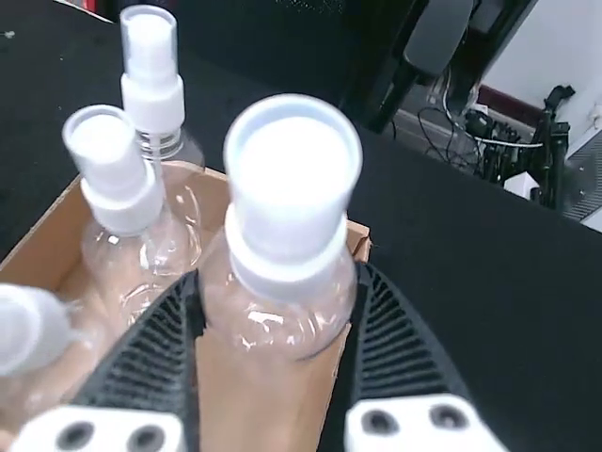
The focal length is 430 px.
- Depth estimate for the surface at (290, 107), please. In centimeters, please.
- roughly 8.0 centimeters
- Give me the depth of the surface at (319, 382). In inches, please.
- roughly 9.2 inches
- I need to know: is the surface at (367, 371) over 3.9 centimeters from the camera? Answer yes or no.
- yes
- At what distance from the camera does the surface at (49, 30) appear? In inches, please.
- roughly 14.1 inches
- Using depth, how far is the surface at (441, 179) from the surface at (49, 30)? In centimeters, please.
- roughly 34.6 centimeters
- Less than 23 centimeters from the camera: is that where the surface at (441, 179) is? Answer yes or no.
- no
